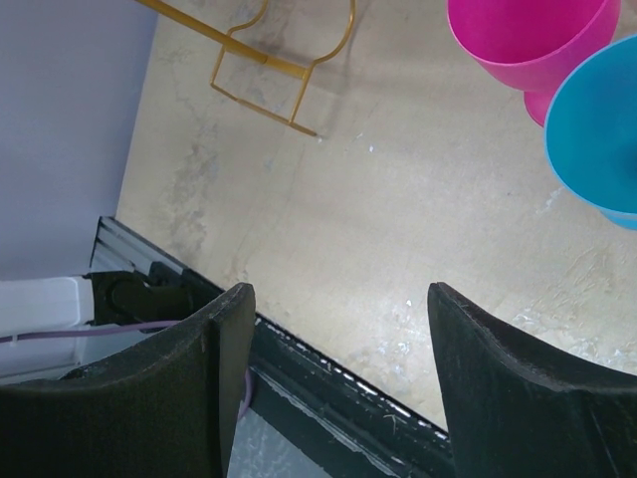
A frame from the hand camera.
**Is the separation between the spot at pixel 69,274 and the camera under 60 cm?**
No.

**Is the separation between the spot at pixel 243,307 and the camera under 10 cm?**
No.

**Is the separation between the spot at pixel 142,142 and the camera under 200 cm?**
Yes.

